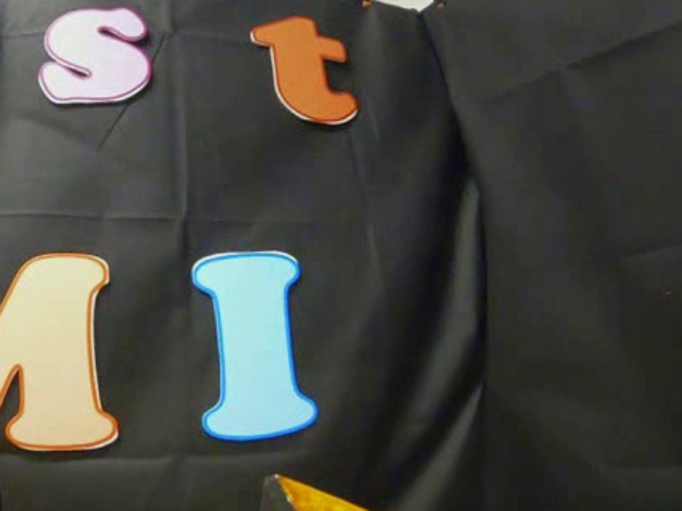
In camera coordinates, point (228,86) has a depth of 37 in.
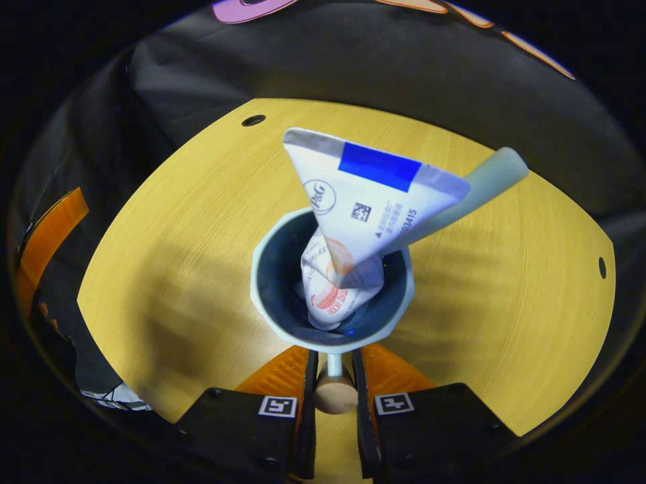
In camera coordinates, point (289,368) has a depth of 4 in.
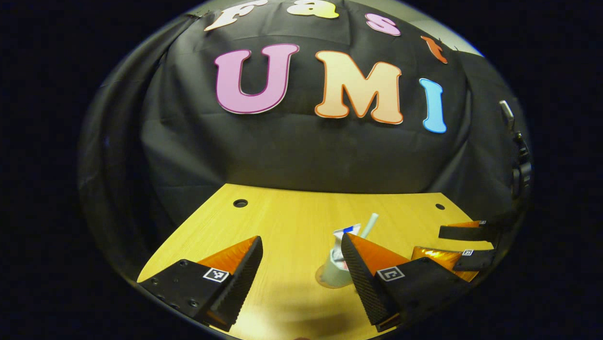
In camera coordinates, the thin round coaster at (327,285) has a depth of 9 in.
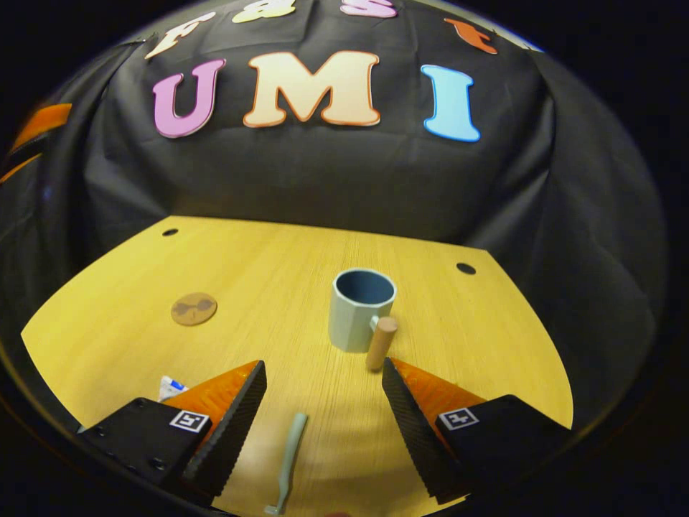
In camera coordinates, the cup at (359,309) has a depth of 10 in.
